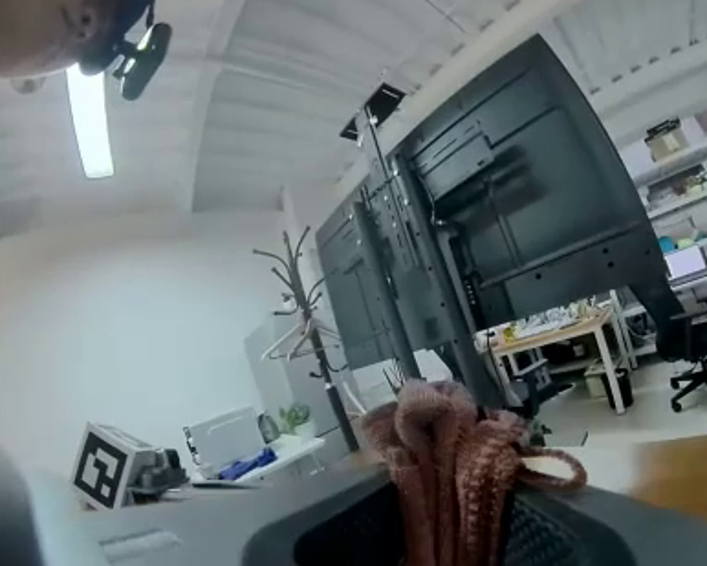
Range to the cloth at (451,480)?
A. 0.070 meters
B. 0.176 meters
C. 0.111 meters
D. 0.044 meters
A.
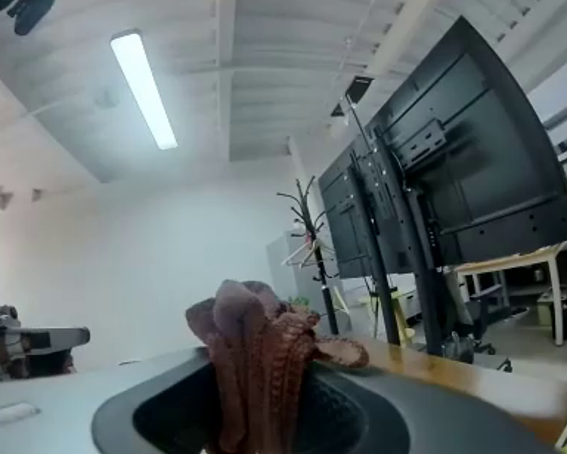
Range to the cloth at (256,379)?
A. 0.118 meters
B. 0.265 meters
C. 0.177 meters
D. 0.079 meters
D.
